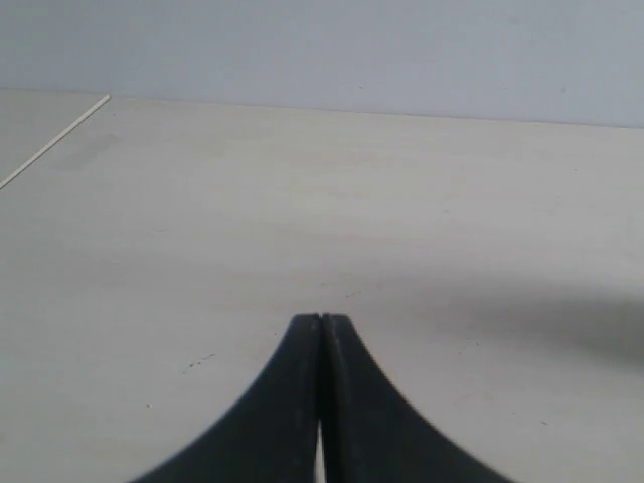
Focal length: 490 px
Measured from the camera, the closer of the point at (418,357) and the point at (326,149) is the point at (418,357).
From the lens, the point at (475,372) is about 32 cm away.
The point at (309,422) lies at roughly 8 cm from the camera.
